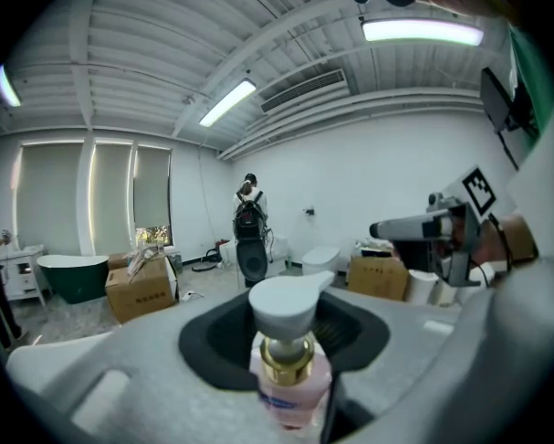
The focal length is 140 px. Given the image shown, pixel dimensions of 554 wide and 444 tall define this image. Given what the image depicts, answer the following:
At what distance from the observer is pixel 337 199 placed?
208.6 cm

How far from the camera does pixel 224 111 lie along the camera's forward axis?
64.86 inches

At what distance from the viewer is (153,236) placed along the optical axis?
2.277 m

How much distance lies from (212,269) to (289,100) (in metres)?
3.166

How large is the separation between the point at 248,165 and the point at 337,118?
2167 mm

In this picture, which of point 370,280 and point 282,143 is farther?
point 282,143

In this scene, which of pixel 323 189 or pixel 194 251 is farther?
pixel 194 251

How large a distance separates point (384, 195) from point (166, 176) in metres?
3.978

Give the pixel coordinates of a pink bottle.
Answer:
(288,394)

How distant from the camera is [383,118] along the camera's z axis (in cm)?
149.7

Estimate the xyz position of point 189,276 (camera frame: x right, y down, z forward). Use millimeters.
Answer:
(-1580, 987, 2176)

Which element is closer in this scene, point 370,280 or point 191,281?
point 370,280

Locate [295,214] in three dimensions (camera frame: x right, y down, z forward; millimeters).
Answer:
(341, -145, 2560)

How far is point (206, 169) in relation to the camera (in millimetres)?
3025

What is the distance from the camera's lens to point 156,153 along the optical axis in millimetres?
2160

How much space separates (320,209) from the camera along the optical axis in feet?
7.435

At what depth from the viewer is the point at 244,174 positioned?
3291 mm

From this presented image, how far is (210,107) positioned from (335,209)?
8.938 feet
